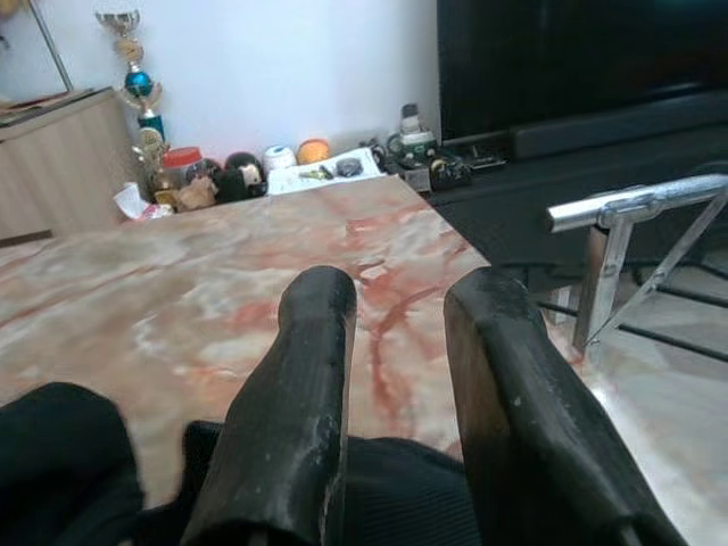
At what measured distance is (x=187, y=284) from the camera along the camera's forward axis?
0.463m

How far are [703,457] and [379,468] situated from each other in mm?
1143

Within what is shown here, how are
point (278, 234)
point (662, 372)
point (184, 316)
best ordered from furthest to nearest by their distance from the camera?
point (662, 372) > point (278, 234) > point (184, 316)

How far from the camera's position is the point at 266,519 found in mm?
64

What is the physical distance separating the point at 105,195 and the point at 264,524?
104.8 centimetres

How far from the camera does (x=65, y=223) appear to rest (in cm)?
78.7

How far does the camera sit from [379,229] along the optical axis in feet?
1.704

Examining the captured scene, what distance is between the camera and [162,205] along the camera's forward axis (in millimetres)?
1161

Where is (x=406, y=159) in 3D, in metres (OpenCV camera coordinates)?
(0.121, -0.320, 1.254)

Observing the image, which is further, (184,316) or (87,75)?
(87,75)

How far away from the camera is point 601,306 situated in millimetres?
369

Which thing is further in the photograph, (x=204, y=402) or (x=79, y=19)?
(x=79, y=19)

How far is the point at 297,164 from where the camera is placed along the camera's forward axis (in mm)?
1238

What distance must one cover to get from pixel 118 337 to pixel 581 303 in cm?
39.4

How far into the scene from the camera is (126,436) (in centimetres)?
22.5

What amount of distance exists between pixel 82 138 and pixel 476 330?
105.7 centimetres

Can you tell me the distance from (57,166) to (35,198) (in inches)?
3.90

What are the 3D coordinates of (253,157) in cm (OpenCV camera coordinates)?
(-29.8, -32.5, 124.6)

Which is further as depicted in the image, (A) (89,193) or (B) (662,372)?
(B) (662,372)

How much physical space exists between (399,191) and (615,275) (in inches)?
12.99

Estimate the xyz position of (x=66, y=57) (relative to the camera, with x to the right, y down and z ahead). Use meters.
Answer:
(-0.698, -0.518, 1.070)

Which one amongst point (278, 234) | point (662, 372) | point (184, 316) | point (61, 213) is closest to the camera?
point (184, 316)

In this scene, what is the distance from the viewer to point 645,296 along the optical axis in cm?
36.8
